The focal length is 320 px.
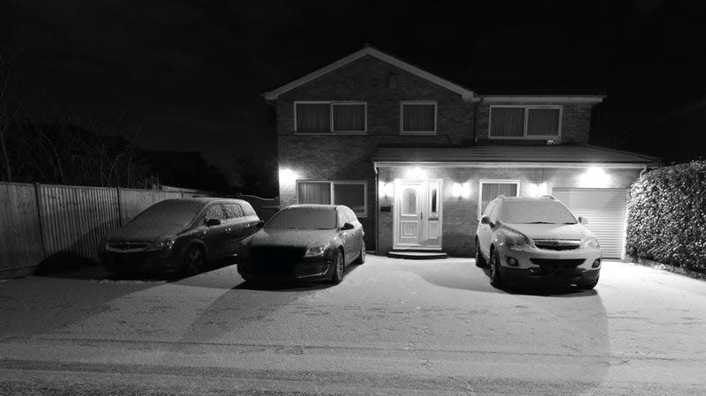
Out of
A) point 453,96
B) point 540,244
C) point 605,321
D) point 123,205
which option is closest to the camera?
point 605,321

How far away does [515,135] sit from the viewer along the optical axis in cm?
1268

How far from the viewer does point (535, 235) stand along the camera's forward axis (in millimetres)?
6320

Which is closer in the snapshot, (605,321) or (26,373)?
(26,373)

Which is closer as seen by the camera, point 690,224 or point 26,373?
point 26,373

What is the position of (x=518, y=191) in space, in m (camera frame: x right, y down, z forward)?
(5.27, -0.20, 10.28)

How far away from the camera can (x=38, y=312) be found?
16.5ft

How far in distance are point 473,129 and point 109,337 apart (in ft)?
40.0

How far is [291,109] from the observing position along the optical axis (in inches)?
485

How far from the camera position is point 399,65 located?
472 inches

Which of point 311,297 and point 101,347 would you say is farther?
point 311,297

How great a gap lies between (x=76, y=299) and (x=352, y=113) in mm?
9565

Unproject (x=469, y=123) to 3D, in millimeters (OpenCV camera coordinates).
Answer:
(4478, -2873, 12359)

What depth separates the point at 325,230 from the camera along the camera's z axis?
718 cm

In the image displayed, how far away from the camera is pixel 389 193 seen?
10523mm

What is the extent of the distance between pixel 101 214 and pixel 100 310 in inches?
204

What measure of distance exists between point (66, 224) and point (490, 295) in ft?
33.2

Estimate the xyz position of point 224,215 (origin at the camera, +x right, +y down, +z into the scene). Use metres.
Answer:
(-3.48, 0.48, 8.73)

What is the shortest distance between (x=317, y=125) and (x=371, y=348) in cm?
970

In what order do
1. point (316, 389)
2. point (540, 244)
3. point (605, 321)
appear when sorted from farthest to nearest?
point (540, 244) > point (605, 321) > point (316, 389)

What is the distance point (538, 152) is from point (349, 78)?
7176 mm

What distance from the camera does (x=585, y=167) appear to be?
987 centimetres

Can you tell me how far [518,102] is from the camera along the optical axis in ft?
40.9
